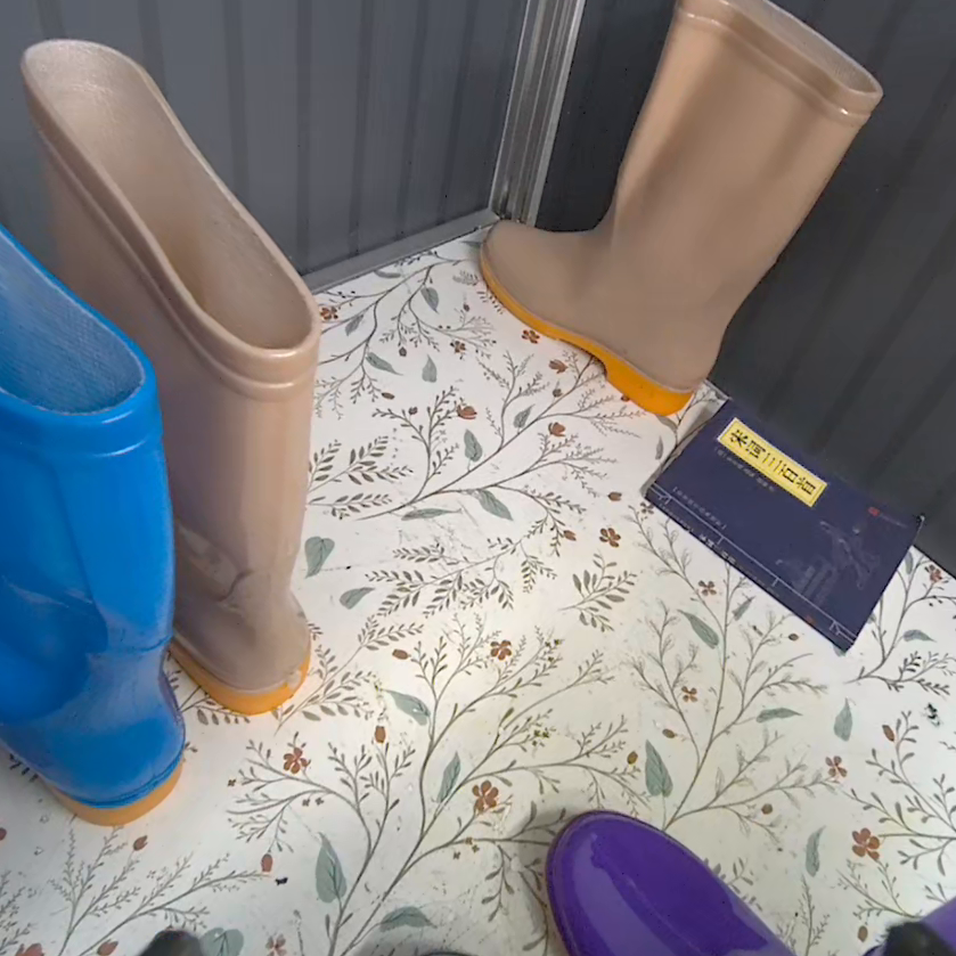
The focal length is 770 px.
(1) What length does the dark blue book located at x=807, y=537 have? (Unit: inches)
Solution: 7 inches end to end.
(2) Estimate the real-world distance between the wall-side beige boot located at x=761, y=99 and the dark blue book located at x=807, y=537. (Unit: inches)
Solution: Roughly 12 inches in a straight line.
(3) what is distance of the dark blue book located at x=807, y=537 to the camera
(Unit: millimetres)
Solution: Roughly 598 millimetres.
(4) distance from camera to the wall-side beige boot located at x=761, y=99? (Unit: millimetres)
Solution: The wall-side beige boot located at x=761, y=99 sits about 496 millimetres away.
